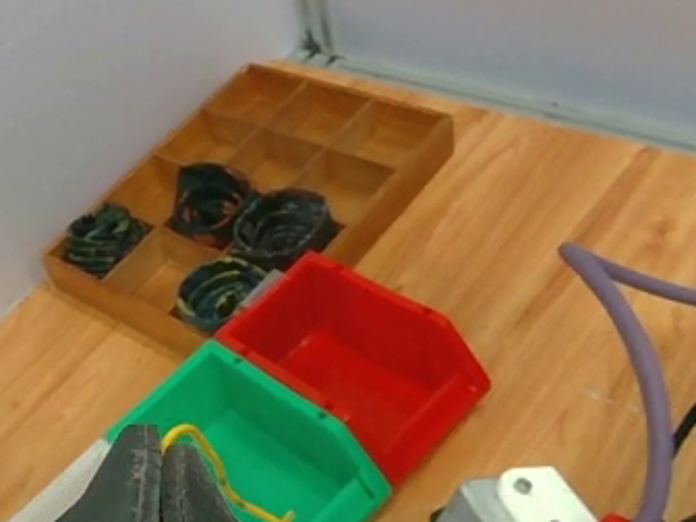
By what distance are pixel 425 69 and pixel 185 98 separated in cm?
29.7

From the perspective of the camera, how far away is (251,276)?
2.610ft

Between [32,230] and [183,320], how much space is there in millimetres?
216

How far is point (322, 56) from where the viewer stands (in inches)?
46.17

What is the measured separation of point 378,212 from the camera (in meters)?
0.868

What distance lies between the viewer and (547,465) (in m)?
0.700

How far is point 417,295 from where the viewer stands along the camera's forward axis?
0.831 meters

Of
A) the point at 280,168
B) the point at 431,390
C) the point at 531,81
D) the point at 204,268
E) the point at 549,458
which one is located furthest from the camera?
the point at 531,81

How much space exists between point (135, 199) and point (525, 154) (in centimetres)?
39.2

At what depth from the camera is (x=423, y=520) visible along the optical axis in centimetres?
67.4

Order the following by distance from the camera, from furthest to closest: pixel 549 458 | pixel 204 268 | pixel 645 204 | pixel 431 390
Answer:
pixel 645 204
pixel 204 268
pixel 431 390
pixel 549 458

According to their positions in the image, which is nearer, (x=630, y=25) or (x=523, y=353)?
(x=523, y=353)

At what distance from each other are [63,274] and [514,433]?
0.445m

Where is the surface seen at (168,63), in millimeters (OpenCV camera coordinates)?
(-196, -214, 972)

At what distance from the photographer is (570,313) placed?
2.624ft

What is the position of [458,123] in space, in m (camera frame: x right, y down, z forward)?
(0.109, -0.142, 0.995)

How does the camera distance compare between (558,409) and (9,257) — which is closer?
(558,409)

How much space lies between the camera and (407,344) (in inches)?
29.42

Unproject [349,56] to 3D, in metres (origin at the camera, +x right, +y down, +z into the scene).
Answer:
(-0.005, -0.253, 1.168)

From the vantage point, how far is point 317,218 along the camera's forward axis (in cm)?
82.4

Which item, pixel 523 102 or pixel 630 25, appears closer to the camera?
pixel 630 25

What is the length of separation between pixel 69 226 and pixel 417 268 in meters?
0.344

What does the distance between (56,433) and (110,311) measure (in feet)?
0.447
